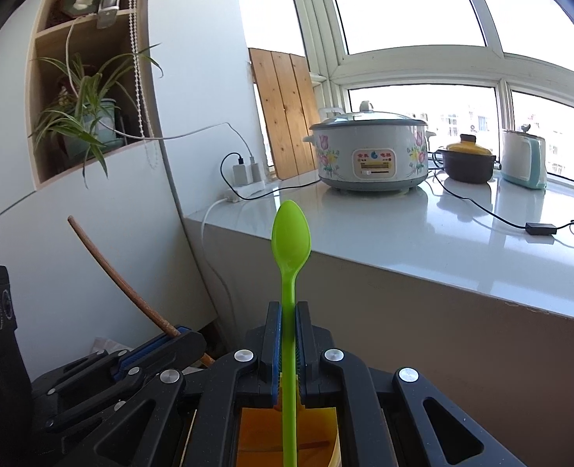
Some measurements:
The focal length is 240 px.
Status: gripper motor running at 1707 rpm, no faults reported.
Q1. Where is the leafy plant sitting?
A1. The leafy plant is in a wooden shelf nook on the left wall.

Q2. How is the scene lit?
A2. Bright daylight from the windows

Q3. Which of the flowered rice cooker at (371, 158) or the wooden board at (281, 115) is the shorter distance from the camera?
A3. The flowered rice cooker

Q4. How far is the green plastic spoon at (291, 237) from where the picture was taken?
A4. 12.9cm

Q5. Tell me the distance from the viewpoint to the dark pot at (469, 162).
A5. 44.5cm

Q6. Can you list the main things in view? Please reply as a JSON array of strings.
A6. ["green spoon", "black gripper", "white cooker with flowers", "dark pot with yellow lid", "kettle", "wooden board", "potted plant", "power cords", "brown stick", "orange container", "counter", "windows"]

Q7. Estimate the camera's range to the white counter at (449, 244).
A7. 24.1cm

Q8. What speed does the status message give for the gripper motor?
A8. The gripper motor is running at 1707 rpm.

